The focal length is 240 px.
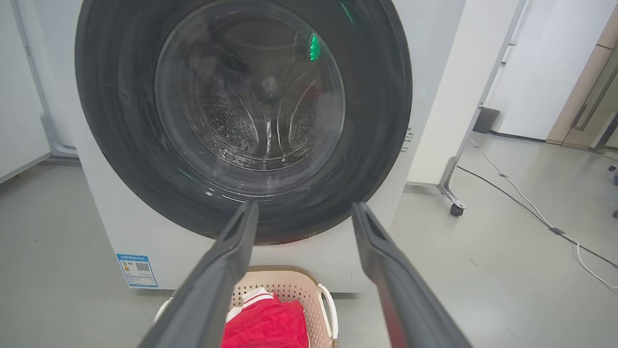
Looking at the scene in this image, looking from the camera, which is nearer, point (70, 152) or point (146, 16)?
point (146, 16)

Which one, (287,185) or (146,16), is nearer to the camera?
(146,16)

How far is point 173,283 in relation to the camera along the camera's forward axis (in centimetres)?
49.5

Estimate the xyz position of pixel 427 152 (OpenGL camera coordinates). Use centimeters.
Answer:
(49.6, 13.5, -100.4)

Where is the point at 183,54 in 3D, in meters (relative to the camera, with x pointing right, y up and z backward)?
(-0.174, 0.177, -0.314)

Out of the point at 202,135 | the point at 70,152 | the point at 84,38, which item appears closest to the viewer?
the point at 84,38

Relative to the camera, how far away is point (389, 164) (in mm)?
349

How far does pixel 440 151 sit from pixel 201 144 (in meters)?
0.96

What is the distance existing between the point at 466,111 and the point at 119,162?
109.1 centimetres

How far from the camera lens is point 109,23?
25.2cm

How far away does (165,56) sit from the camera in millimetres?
304

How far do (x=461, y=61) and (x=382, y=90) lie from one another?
0.76m

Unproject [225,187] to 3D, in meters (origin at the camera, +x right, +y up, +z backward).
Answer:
(-0.141, -0.005, -0.388)

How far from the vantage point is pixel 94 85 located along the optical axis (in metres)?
0.28

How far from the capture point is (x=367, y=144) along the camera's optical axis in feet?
1.12

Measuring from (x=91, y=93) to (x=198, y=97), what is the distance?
127 mm

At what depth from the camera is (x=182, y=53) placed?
313mm

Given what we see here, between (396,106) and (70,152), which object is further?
(70,152)

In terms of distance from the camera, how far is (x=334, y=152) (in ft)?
1.17

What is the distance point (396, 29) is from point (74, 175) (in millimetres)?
1118

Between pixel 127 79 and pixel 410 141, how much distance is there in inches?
16.13

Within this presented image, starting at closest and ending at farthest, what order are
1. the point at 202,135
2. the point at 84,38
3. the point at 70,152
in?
1. the point at 84,38
2. the point at 202,135
3. the point at 70,152

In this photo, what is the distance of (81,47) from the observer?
0.824ft
